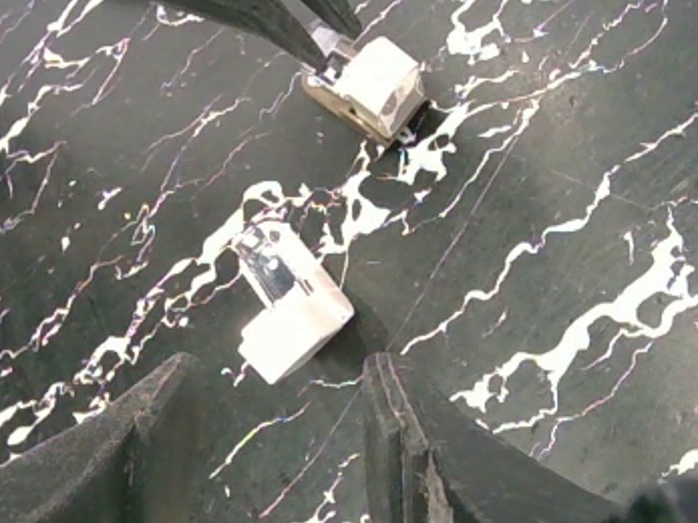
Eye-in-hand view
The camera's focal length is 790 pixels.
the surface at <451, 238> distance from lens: 30.2 cm.
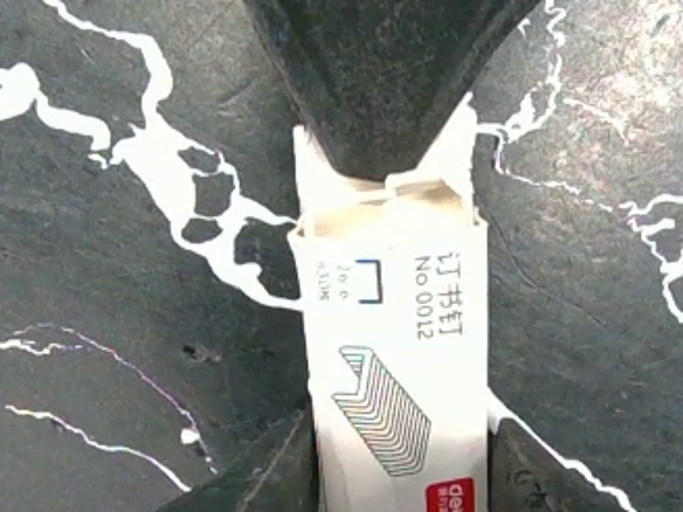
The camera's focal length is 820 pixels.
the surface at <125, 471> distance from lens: 15.1 cm.
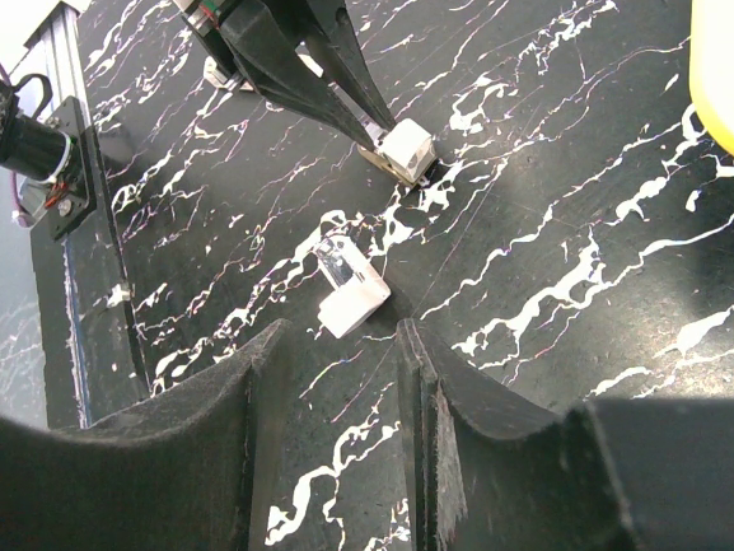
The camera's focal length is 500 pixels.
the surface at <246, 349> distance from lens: 11.5 cm.
